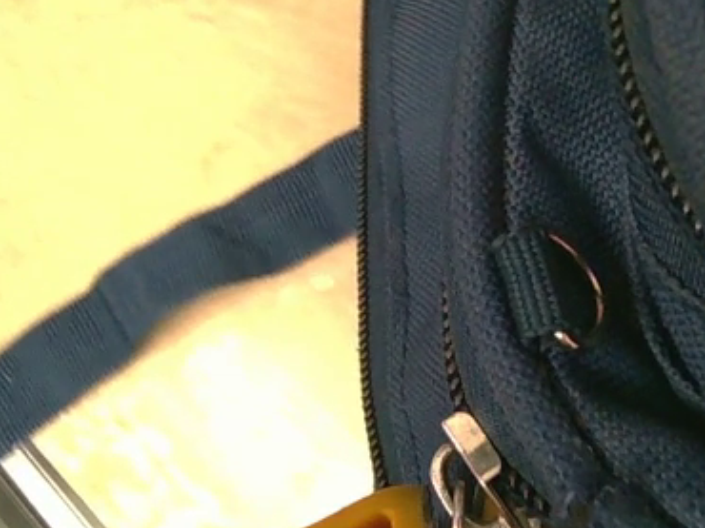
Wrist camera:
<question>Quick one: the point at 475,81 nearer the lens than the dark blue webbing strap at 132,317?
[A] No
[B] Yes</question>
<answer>B</answer>
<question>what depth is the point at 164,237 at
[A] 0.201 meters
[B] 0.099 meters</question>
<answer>A</answer>
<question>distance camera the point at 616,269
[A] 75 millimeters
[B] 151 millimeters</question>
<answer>A</answer>
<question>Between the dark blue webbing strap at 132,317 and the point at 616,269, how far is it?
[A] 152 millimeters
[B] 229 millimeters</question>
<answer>A</answer>
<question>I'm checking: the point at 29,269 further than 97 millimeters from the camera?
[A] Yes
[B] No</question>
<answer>A</answer>
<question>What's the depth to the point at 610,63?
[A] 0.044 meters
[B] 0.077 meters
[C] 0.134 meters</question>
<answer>B</answer>
